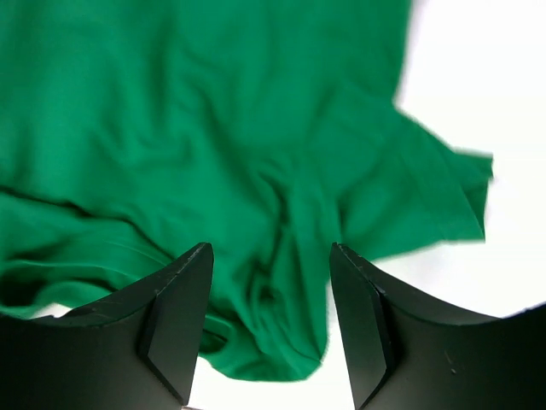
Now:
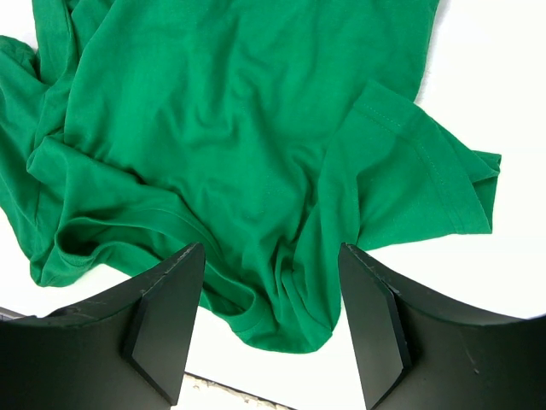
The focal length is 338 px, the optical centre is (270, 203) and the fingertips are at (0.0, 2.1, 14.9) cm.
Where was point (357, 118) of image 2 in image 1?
[330, 127]
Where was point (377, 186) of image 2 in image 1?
[358, 200]
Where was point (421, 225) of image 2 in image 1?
[409, 239]
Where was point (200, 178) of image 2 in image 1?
[154, 203]
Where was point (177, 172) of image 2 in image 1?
[124, 197]
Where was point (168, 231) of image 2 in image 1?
[124, 268]
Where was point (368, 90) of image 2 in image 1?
[342, 95]
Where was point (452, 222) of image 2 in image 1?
[442, 233]
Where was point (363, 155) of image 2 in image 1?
[340, 171]
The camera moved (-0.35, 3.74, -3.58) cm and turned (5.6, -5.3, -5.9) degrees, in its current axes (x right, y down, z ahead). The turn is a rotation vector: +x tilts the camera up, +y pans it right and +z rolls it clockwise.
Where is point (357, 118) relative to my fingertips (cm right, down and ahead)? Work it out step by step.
In image 1: (330, 127)
Lens distortion: small
With the camera's turn undone = (330, 127) rotated by (-5.6, 5.3, 5.9) degrees = (368, 168)
Disparity in y = 168 − 118 = 50 px
Pixels from centre = 168 − 203 = -35 px
Depth = (focal length × move down − pixels from centre × move ahead) ÷ disparity = (338 × 3.74 − (-35) × (-3.58)) ÷ 50 = (1264.12 − 125.3) ÷ 50 = 1138.82 ÷ 50 = 22.8 cm
Right of the camera = (x − centre x) × depth ÷ focal length = (357 − 270) × 22.8 ÷ 338 = 5.9 cm
Down from the camera = (y − centre y) × depth ÷ focal length = (118 − 203) × 22.8 ÷ 338 = -5.7 cm
From the fingertips = (right, down, depth) − fingertips = (5.9, -5.7, 22.8) − (0.0, 2.1, 14.9) = (5.9, -7.8, 7.9) cm
Is that point where the fingertips would close? no
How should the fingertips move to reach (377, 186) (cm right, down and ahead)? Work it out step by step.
In image 1: (358, 200)
Lens distortion: small
With the camera's turn undone = (358, 200) rotated by (-5.6, 5.3, 5.9) degrees = (391, 245)
Disparity in y = 245 − 186 = 59 px
Pixels from centre = 245 − 203 = 42 px
Depth = (focal length × move down − pixels from centre × move ahead) ÷ disparity = (338 × 3.74 − 42 × (-3.58)) ÷ 59 = (1264.12 − (-150.36)) ÷ 59 = 1414.48 ÷ 59 = 24.0 cm
Right of the camera = (x − centre x) × depth ÷ focal length = (377 − 270) × 24.0 ÷ 338 = 7.6 cm
Down from the camera = (y − centre y) × depth ÷ focal length = (186 − 203) × 24.0 ÷ 338 = -1.2 cm
From the fingertips = (right, down, depth) − fingertips = (7.6, -1.2, 24.0) − (0.0, 2.1, 14.9) = (7.6, -3.3, 9.1) cm
Is that point where the fingertips would close? no
